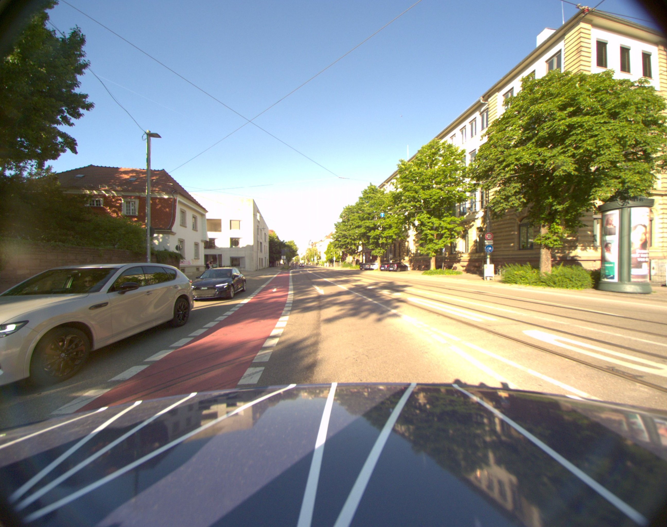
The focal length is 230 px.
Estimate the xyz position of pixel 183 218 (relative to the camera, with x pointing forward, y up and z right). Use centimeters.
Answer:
(2416, 493, -1565)

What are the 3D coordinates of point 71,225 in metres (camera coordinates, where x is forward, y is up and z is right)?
(11.54, 2.00, -12.98)

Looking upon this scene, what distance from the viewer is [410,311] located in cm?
779

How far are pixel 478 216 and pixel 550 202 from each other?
13.9 meters

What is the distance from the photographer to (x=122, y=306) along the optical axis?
4.31 meters

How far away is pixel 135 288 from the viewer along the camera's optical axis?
512 centimetres

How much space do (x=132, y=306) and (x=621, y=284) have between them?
1858 cm

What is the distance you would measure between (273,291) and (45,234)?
444 inches

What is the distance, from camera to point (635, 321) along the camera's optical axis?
6.30 metres

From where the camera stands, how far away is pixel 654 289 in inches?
501

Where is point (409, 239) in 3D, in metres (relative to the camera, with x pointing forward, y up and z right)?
(42.66, 4.79, 13.50)

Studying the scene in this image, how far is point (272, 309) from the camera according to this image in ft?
28.7

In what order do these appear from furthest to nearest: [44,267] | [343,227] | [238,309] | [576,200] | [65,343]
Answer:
[343,227] → [576,200] → [44,267] → [238,309] → [65,343]

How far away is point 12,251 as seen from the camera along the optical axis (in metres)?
8.29

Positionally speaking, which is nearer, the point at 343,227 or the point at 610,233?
the point at 610,233

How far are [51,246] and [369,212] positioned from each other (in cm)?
3420

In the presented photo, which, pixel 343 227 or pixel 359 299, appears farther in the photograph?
pixel 343 227

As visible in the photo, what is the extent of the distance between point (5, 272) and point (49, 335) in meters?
9.33

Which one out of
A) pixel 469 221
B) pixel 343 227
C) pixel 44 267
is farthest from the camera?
pixel 343 227

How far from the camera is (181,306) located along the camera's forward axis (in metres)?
6.19

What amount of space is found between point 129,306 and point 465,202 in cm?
2989

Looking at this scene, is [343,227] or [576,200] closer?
[576,200]

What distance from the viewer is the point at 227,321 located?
706 cm
